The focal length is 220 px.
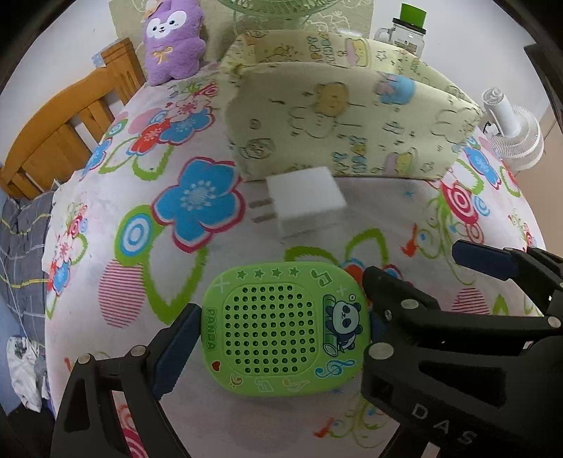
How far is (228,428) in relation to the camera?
10.0cm

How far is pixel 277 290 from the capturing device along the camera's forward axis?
0.112 m

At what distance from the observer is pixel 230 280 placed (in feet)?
0.377

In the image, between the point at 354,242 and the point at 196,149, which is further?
the point at 196,149

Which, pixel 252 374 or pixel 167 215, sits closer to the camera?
pixel 252 374

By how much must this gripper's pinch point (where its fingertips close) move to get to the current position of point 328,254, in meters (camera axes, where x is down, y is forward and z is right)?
(-0.029, 0.017, 0.031)

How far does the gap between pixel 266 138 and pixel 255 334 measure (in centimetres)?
11.7

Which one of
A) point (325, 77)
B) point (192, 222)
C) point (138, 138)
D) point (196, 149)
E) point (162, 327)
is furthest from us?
point (138, 138)

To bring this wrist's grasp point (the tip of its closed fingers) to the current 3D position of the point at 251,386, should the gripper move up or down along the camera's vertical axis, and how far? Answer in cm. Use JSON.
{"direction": "down", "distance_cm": 3.6}

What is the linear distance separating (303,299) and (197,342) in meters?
0.076

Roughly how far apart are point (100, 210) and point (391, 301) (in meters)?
0.265

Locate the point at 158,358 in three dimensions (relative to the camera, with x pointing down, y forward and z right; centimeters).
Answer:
(4.3, 6.4, -4.8)

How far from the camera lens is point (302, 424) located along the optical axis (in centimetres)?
10.2

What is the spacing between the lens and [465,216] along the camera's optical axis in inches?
6.37

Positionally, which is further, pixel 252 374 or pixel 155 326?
pixel 155 326

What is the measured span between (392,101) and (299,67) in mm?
60

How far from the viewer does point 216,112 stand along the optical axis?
0.224 metres

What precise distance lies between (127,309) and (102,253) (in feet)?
0.221

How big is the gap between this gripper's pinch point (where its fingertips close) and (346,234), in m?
0.067

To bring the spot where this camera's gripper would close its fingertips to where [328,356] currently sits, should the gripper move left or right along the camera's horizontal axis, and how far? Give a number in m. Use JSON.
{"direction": "right", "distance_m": 0.022}

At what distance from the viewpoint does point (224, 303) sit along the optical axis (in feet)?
0.360

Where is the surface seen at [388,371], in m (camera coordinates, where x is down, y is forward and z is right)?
(0.034, 0.047, 0.029)

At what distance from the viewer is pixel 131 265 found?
0.475 feet

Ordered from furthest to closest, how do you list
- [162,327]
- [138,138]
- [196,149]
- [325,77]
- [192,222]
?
[138,138]
[196,149]
[192,222]
[162,327]
[325,77]

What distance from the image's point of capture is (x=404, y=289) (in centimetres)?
7.9

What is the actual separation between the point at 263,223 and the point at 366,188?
3.65 inches

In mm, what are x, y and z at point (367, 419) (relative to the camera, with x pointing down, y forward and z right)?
(114, 101, 55)
